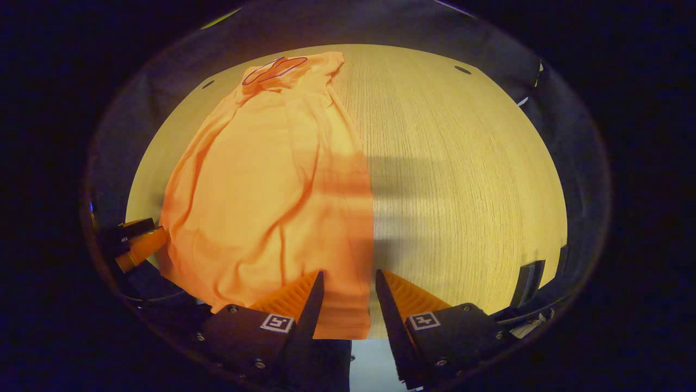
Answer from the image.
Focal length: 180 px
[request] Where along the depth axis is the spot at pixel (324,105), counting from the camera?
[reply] 7.6 inches
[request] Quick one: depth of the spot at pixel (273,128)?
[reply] 7.3 inches
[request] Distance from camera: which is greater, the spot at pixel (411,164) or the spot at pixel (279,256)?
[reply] the spot at pixel (411,164)
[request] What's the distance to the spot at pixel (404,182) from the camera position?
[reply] 6.3 inches
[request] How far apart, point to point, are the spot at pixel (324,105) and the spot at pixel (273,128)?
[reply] 2.9 inches
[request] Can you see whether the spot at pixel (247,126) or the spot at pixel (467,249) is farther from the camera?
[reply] the spot at pixel (247,126)
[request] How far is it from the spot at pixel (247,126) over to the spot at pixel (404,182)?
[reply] 8.4 inches
